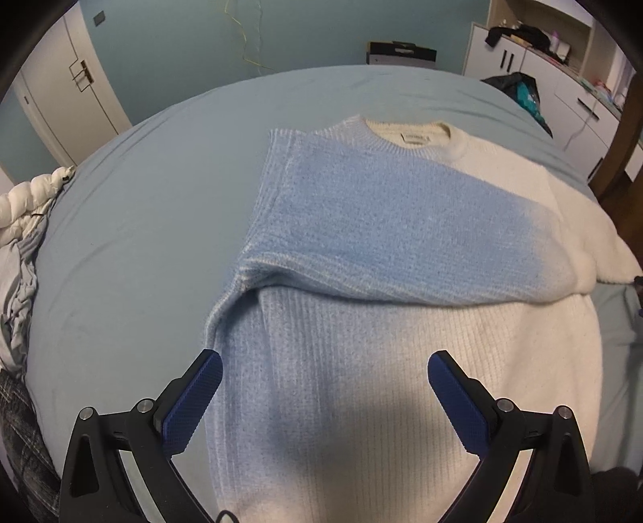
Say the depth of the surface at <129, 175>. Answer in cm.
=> 36.1 cm
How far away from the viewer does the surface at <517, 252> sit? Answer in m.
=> 0.220 m
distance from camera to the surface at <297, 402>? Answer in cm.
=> 17.4 cm
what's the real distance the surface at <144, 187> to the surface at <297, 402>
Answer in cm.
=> 42.8 cm
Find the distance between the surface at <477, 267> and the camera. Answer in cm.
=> 22.2 cm
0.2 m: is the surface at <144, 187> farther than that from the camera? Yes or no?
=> yes
